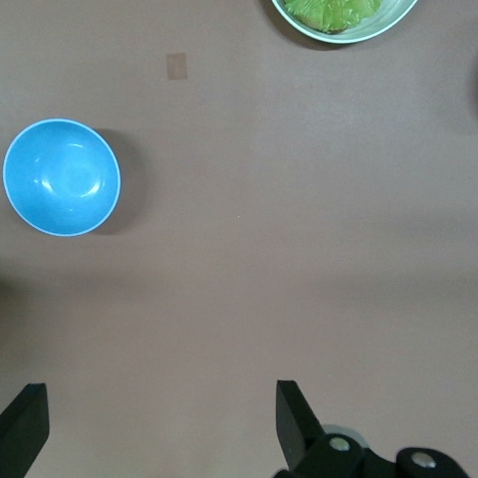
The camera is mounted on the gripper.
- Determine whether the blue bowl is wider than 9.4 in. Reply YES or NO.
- NO
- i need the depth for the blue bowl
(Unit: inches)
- It's about 19.2 in away.
